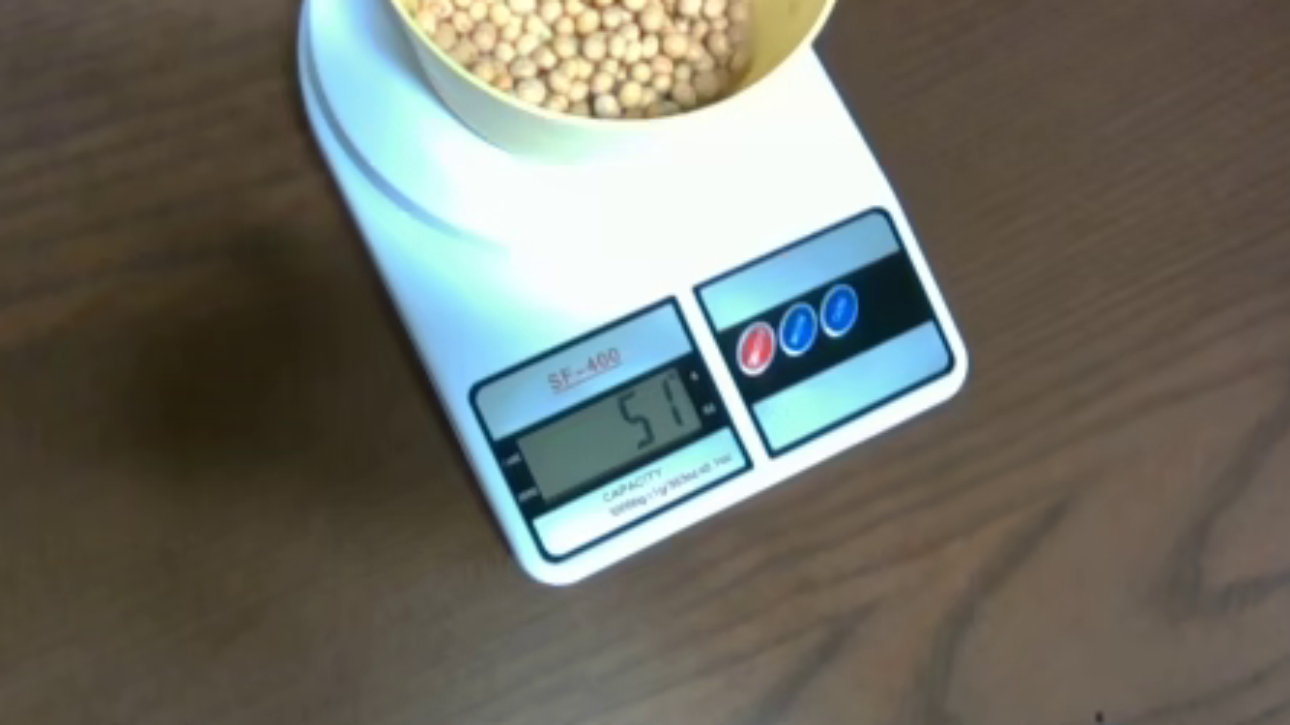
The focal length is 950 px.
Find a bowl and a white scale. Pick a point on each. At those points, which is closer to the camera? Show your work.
Bowl: at (546, 134), depth ≈ 23.2 cm
White scale: at (673, 311), depth ≈ 27.4 cm
Compare the depths: 23.2 < 27.4
Closer: bowl
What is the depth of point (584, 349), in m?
0.269
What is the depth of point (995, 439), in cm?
29.8
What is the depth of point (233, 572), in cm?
27.2
